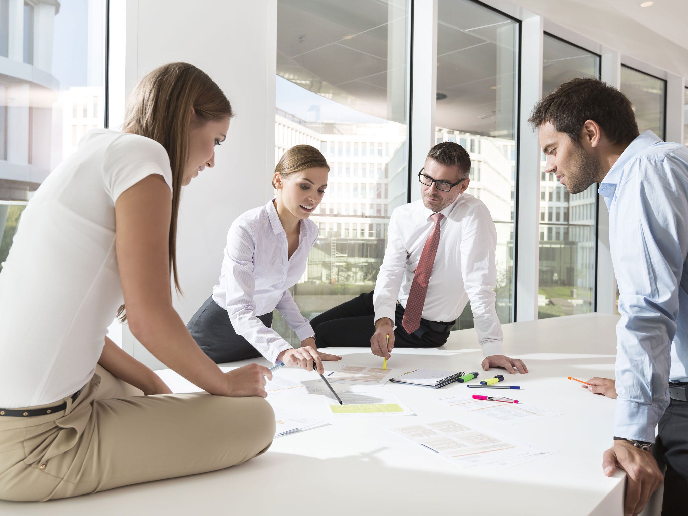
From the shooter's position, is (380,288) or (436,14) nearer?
(380,288)

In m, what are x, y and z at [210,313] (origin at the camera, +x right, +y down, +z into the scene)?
(-0.67, 0.28, 2.61)

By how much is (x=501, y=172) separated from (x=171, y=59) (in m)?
3.14

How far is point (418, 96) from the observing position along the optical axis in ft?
13.8

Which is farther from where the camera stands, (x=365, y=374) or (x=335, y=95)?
(x=335, y=95)

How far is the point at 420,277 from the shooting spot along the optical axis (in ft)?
9.63

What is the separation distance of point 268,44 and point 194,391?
225 cm

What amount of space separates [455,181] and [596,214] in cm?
384

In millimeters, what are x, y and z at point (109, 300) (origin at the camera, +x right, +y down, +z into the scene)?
(-485, 89, 1075)

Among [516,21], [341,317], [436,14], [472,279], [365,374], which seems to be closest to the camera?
[365,374]

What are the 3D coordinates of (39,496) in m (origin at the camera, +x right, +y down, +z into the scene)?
(-0.61, 0.47, 1.04)

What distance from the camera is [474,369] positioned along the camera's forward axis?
7.81ft

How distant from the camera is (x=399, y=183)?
4215 mm

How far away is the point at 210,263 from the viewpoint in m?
3.06

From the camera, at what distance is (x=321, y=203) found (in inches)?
149

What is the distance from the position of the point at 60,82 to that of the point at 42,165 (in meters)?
0.45

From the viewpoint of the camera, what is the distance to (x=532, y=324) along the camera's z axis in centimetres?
404

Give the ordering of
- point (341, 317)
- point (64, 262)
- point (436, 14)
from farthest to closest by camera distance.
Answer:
point (436, 14)
point (341, 317)
point (64, 262)

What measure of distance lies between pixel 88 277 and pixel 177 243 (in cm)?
202

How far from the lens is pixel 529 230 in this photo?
193 inches

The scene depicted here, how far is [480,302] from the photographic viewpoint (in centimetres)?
266

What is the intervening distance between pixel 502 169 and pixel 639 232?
3.71 meters
